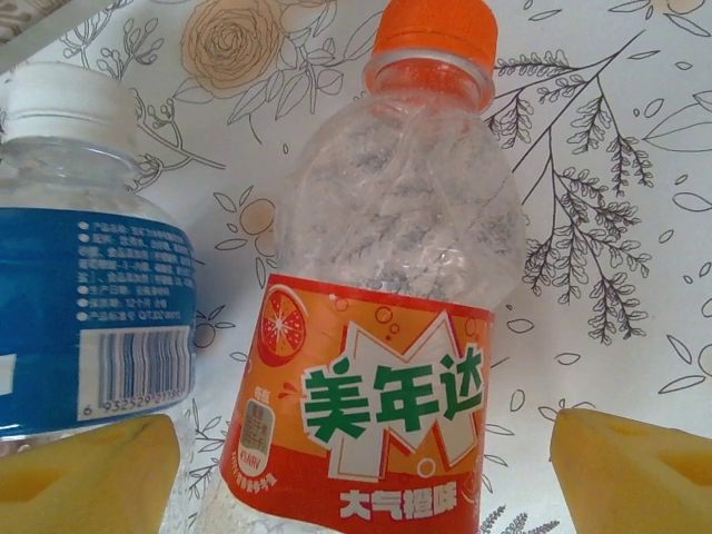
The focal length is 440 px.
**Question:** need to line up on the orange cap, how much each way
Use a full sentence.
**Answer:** The offset is 21 millimetres to the right and 79 millimetres up.

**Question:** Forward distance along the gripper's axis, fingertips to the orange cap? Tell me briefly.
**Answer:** About 40 millimetres, forward only.

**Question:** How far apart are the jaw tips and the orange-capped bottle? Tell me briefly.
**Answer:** roughly 23 millimetres

